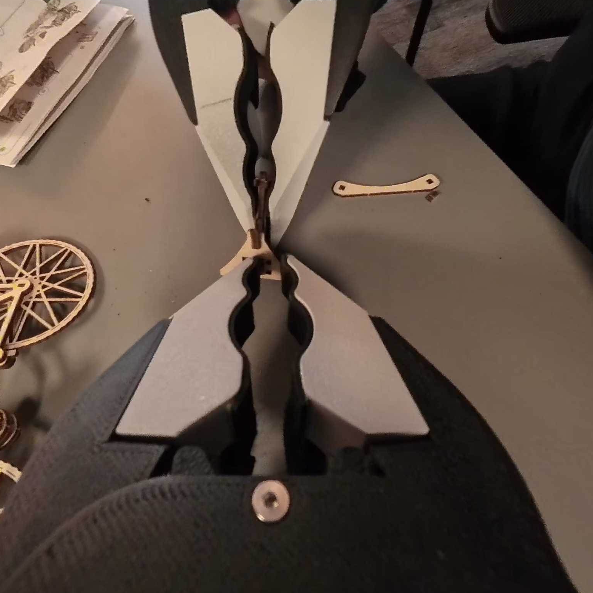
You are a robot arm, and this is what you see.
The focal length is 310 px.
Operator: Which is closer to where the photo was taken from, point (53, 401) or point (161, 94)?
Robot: point (53, 401)
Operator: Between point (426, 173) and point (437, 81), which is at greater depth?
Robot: point (437, 81)
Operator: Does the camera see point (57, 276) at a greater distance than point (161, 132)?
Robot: no
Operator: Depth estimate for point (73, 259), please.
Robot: roughly 0.167 m
